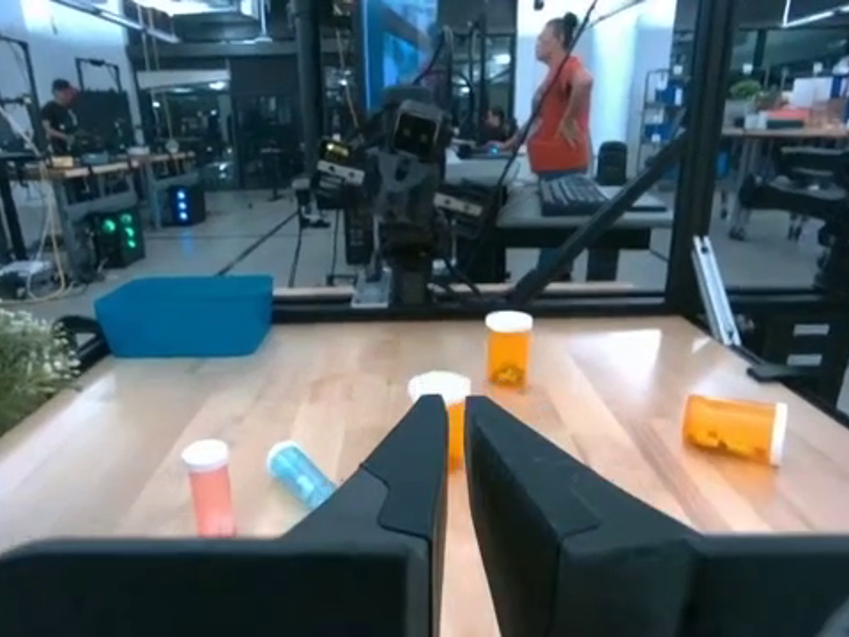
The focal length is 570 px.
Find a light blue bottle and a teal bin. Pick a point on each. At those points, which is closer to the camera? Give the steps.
Light blue bottle: at (296, 471), depth ~ 40.0 cm
Teal bin: at (170, 317), depth ~ 63.8 cm
Depths: 40.0 < 63.8
Answer: light blue bottle
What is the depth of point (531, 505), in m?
0.066
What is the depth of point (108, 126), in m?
4.214
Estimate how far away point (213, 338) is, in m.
0.648
